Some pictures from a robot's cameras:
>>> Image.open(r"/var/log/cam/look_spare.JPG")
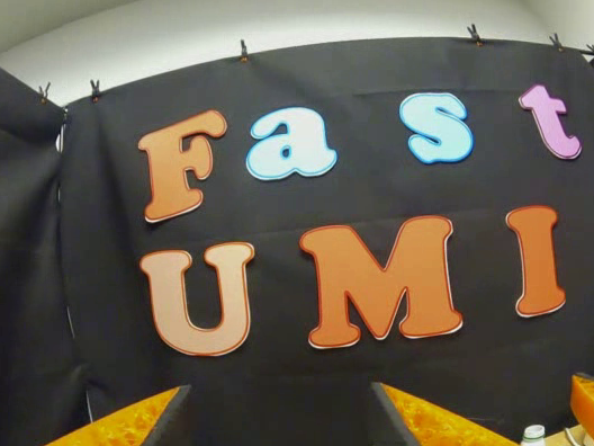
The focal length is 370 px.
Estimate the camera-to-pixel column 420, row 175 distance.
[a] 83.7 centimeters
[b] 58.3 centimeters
[a] 83.7 centimeters
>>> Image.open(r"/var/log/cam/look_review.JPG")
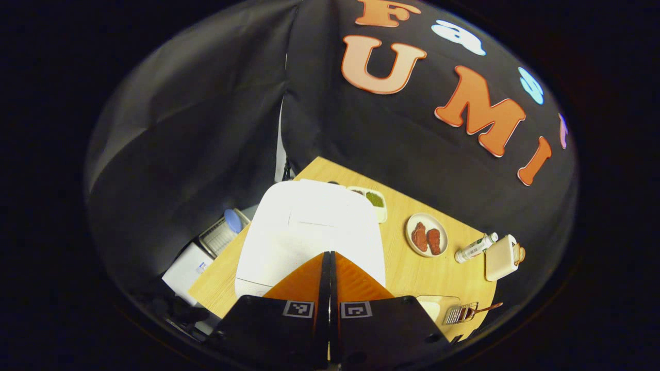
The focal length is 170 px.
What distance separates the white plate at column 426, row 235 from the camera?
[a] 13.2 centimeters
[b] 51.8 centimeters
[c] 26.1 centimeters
[b] 51.8 centimeters
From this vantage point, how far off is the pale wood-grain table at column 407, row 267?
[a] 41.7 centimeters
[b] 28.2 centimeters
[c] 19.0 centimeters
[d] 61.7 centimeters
[a] 41.7 centimeters
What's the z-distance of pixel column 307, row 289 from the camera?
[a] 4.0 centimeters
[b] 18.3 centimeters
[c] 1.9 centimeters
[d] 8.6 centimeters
[d] 8.6 centimeters
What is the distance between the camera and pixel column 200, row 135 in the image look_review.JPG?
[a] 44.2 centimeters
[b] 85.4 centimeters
[a] 44.2 centimeters
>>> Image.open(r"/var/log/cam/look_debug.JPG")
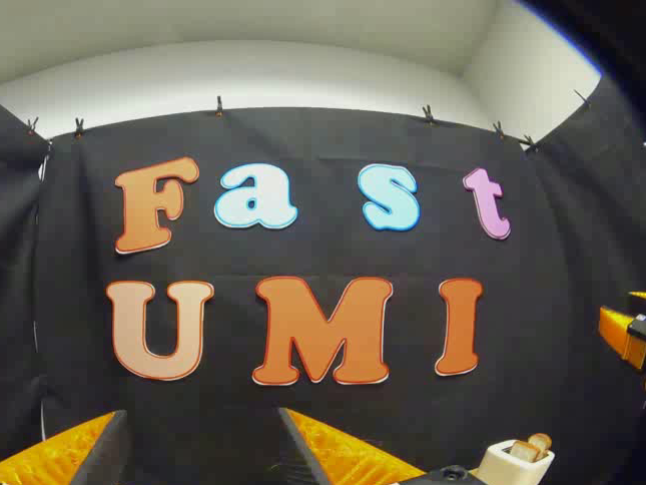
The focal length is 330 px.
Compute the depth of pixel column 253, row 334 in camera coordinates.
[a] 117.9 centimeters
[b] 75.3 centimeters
[b] 75.3 centimeters
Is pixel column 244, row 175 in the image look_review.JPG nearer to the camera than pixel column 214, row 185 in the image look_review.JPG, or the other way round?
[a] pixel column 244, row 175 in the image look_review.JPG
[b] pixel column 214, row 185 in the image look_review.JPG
[b] pixel column 214, row 185 in the image look_review.JPG
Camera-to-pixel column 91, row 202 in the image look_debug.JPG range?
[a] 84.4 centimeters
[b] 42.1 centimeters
[a] 84.4 centimeters
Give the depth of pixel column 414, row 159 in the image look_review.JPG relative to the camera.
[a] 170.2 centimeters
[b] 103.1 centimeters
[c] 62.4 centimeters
[c] 62.4 centimeters
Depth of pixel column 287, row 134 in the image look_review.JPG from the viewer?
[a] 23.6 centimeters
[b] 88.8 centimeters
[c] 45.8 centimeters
[b] 88.8 centimeters
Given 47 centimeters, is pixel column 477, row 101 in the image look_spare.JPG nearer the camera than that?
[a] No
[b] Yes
[a] No
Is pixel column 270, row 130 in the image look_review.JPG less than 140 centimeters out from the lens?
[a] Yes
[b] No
[a] Yes
